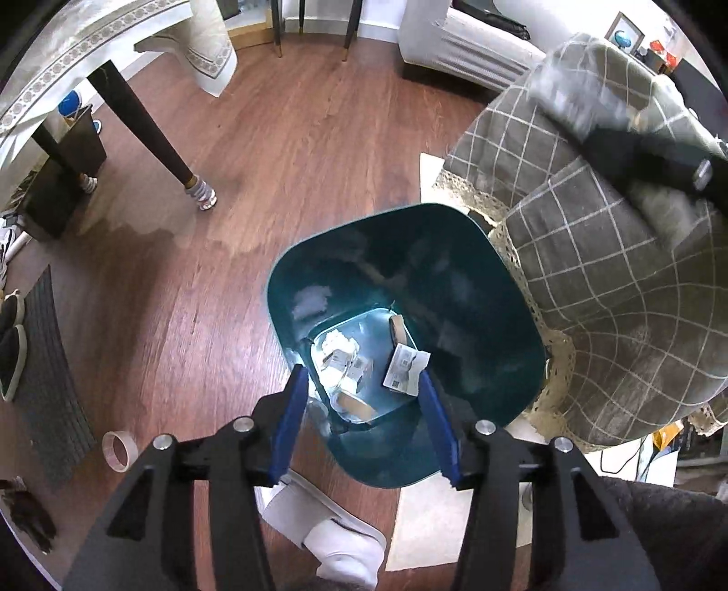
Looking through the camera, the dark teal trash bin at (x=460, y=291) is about 34.5 centimetres away.
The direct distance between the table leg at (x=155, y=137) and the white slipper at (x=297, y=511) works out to 68.4 centimetres.
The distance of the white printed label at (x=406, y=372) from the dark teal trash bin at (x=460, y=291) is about 17.7 centimetres.
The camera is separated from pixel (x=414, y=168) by 67.2 centimetres.
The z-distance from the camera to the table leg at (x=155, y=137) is 31.6 centimetres.
